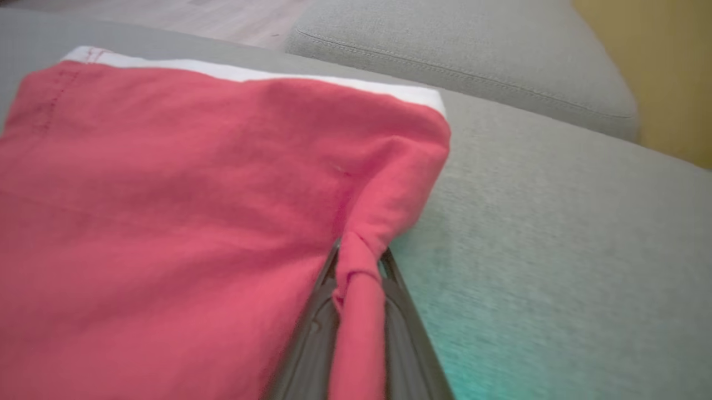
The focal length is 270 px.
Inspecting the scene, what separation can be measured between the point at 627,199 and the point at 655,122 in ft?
1.164

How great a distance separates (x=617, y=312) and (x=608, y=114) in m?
0.393

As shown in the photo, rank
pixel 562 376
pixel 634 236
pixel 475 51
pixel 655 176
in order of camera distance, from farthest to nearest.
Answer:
pixel 475 51, pixel 655 176, pixel 634 236, pixel 562 376

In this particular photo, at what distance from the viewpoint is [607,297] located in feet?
0.421

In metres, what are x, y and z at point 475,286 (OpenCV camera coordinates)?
(0.053, 0.028, 0.122)

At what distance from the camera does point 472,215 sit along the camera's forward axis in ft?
0.484

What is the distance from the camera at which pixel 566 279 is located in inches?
5.16

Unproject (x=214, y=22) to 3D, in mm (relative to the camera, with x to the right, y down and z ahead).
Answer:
(-623, -880, 1165)

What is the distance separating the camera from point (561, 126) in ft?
0.767

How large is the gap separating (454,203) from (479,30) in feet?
1.286

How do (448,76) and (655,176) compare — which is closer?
(655,176)

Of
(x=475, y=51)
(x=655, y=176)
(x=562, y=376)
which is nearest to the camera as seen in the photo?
(x=562, y=376)

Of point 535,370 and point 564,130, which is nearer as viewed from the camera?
point 535,370

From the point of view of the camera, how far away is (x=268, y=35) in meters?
1.130

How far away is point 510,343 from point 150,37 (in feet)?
1.207

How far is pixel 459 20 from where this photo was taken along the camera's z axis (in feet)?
1.331

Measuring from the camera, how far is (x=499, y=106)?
239 mm

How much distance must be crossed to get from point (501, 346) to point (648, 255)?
0.389 feet

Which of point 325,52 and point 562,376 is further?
point 325,52

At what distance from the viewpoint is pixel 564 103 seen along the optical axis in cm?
37.6

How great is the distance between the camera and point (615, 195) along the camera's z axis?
0.587ft

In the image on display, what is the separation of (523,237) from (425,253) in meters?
0.057

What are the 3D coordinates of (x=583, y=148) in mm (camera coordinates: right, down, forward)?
(181, -60, 213)
